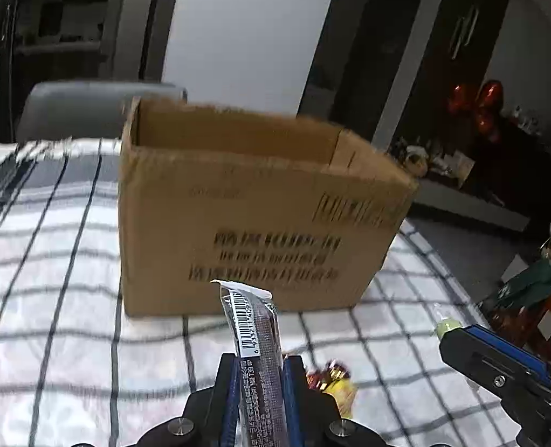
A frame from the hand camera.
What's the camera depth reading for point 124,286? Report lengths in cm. Close to 23.5 cm.
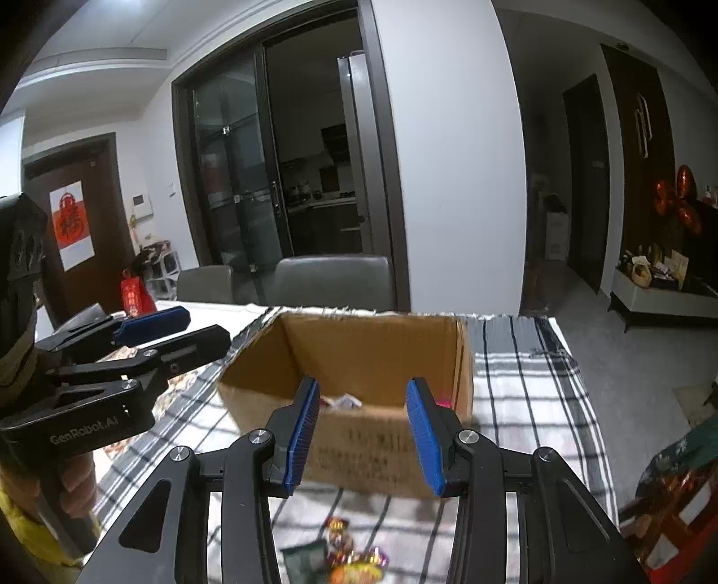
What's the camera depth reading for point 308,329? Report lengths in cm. Close to 34.7 cm.
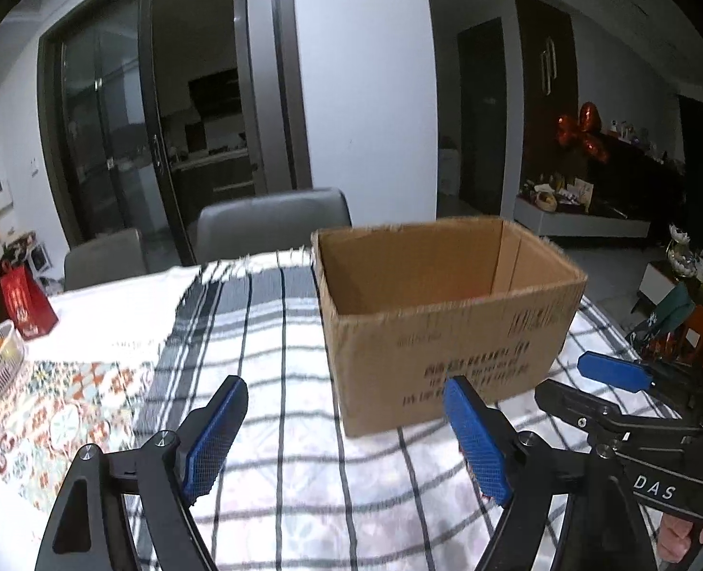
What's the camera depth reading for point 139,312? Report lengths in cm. Close to 46.7 cm.
